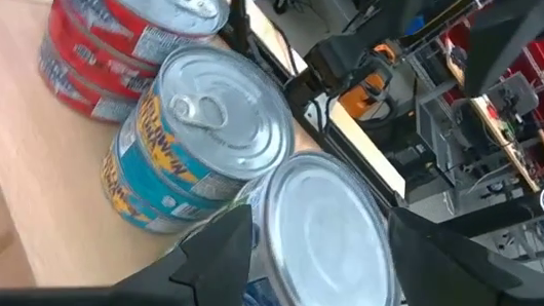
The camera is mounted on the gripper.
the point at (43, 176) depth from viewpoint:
19.6 centimetres
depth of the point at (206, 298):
6.4 centimetres
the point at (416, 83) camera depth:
361.4 centimetres
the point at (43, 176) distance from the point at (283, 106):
14.6 centimetres
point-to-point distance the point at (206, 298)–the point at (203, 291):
0.3 centimetres
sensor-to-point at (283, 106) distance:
21.1 centimetres
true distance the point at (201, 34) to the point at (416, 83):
386.5 centimetres
